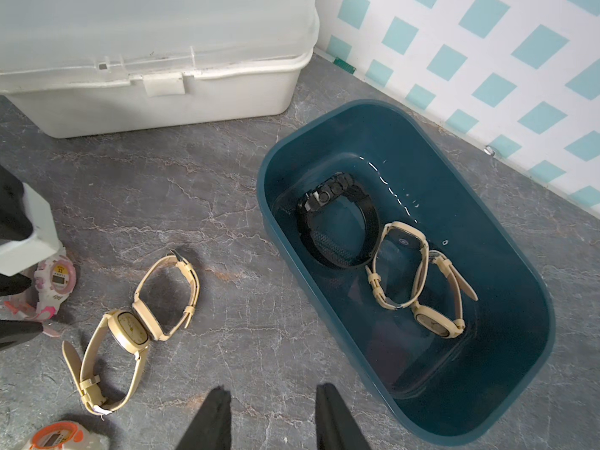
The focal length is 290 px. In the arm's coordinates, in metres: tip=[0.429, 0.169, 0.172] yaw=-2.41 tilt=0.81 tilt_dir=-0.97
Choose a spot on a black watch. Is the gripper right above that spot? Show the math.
Black watch: at (340, 186)
Spot straight below the gripper: (246, 377)
Gap right in the picture ≈ 0.074 m
Gap up in the picture ≈ 0.147 m
Picture right, in the arm's axes = (cos(yaw), sin(yaw)) = (cos(-2.41), sin(-2.41)) = (-0.744, -0.668)
Picture up, in the arm's axes = (-sin(yaw), cos(yaw)) = (0.668, -0.744)
Move = gap right · picture right + gap up · picture up = 0.074 · (-0.744, -0.668) + 0.147 · (0.668, -0.744) = (0.043, -0.159) m
Goal = tip + move = (0.429, 0.169) + (0.043, -0.159) = (0.472, 0.010) m
Distance to move = √(0.043² + (-0.159)²) = 0.165 m
Lined up (within 0.02 m)? 0.165 ≥ 0.02, so no
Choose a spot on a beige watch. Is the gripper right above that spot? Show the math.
Beige watch: at (134, 326)
Spot straight below the gripper: (246, 377)
Gap right in the picture ≈ -0.091 m
Gap up in the picture ≈ 0.035 m
Picture right, in the arm's axes = (cos(yaw), sin(yaw)) = (cos(-2.41), sin(-2.41)) = (-0.744, -0.668)
Picture up, in the arm's axes = (-sin(yaw), cos(yaw)) = (0.668, -0.744)
Move = gap right · picture right + gap up · picture up = -0.091 · (-0.744, -0.668) + 0.035 · (0.668, -0.744) = (0.091, 0.035) m
Goal = tip + move = (0.429, 0.169) + (0.091, 0.035) = (0.520, 0.204) m
Distance to move = √(0.091² + 0.035²) = 0.097 m
Lined up (within 0.02 m)? 0.097 ≥ 0.02, so no
